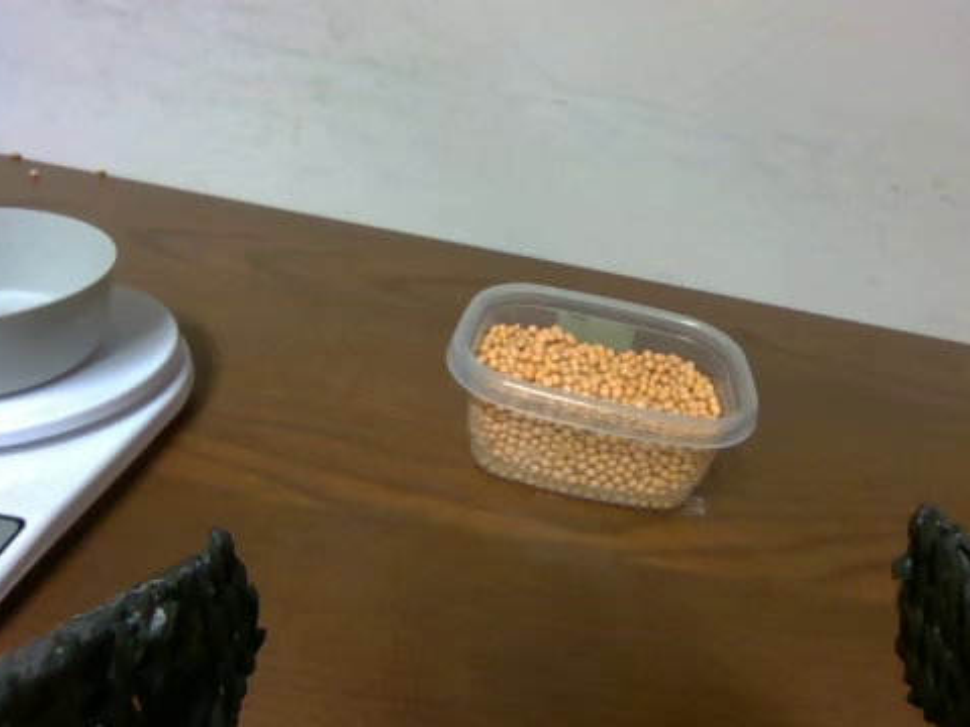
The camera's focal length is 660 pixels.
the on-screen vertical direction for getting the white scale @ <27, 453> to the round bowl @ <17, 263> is up
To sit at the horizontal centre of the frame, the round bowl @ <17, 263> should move right.
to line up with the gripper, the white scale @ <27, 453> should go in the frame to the right.
